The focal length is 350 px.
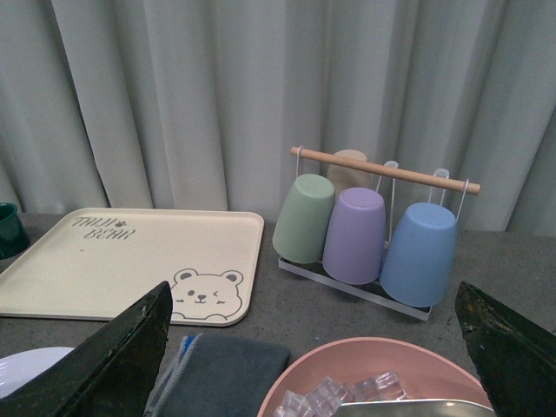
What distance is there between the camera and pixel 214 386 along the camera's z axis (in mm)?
357

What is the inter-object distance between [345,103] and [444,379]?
42.3 centimetres

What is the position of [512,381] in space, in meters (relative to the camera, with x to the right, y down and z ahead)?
(0.054, 0.039, 0.079)

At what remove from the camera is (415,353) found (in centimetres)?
29.5

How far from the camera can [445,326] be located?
44.5cm

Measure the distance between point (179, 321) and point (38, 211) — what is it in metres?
0.48

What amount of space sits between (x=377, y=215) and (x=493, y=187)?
34.7 centimetres

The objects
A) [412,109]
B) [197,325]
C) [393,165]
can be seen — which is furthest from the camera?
[412,109]

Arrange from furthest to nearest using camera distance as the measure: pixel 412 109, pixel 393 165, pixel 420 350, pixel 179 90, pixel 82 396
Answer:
pixel 412 109
pixel 179 90
pixel 393 165
pixel 420 350
pixel 82 396

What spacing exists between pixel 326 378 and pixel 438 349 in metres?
0.19

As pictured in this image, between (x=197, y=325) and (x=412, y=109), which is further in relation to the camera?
(x=412, y=109)

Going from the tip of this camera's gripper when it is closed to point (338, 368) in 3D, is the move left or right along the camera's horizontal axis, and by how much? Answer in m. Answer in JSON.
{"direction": "right", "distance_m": 0.046}

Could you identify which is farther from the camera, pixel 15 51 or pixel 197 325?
pixel 15 51

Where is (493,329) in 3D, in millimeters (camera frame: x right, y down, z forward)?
(52, 29, 84)

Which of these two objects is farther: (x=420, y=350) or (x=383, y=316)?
(x=383, y=316)

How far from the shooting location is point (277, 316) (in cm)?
46.1

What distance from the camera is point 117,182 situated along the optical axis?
2.077 feet

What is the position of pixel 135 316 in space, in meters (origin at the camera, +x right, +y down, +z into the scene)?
(-0.034, 0.025, 0.081)

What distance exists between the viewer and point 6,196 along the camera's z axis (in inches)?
26.63

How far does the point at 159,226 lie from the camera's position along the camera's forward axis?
2.123 ft

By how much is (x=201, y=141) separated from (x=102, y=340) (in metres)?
0.53

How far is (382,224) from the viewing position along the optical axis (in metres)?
0.40

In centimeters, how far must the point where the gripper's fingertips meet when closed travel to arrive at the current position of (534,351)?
5.5

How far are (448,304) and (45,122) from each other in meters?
0.69

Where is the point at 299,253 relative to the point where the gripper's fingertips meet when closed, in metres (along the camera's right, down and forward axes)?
(0.020, 0.031, 0.359)

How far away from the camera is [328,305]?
478 mm

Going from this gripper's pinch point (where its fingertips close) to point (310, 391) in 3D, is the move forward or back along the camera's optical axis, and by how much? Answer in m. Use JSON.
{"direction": "forward", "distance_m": 0.198}
